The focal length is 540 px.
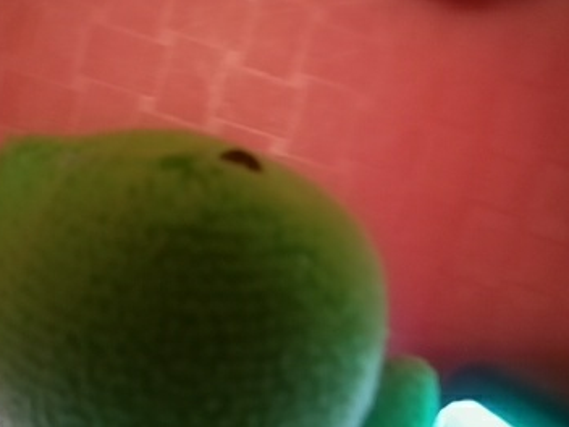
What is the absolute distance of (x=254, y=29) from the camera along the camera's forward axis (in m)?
0.076

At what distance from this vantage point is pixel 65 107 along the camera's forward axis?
0.070 m

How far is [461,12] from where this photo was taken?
0.082 meters

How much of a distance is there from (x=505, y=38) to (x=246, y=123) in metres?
0.042

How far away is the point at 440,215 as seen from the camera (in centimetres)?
8.2

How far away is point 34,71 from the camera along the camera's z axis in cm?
7.0

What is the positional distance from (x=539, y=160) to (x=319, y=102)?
0.035 m

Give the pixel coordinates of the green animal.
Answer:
[180, 325]

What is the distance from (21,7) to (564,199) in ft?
0.280

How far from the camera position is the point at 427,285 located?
0.081m

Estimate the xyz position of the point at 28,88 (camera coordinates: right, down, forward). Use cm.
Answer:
(-3.5, -1.7, 6.9)

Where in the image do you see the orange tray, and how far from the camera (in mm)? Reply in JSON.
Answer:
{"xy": [42, 4], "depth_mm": 70}

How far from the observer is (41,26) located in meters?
0.070

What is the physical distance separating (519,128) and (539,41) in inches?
0.55

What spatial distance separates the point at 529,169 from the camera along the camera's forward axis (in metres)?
0.085

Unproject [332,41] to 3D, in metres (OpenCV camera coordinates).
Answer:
(0.007, -0.025, 0.078)
